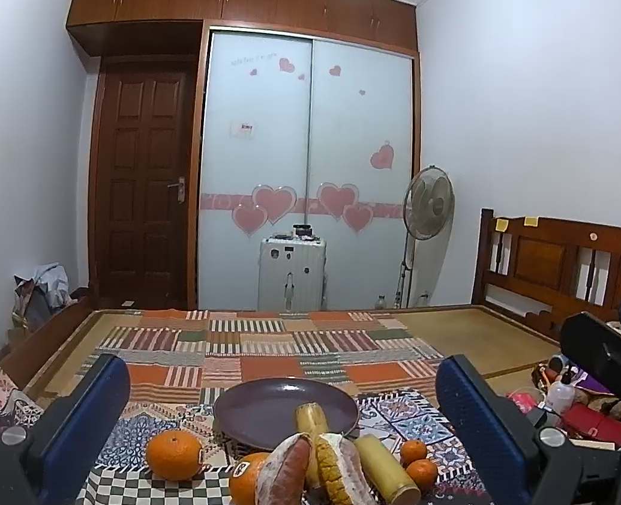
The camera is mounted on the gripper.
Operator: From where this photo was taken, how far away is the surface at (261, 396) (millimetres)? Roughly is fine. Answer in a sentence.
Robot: I'd say 520 mm.
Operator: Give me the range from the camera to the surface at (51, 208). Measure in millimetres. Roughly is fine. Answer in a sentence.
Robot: That's 2074 mm.
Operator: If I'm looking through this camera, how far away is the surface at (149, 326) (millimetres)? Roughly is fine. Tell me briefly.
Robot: Close to 1280 mm.
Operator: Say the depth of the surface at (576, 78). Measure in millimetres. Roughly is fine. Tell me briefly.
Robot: Roughly 1152 mm.
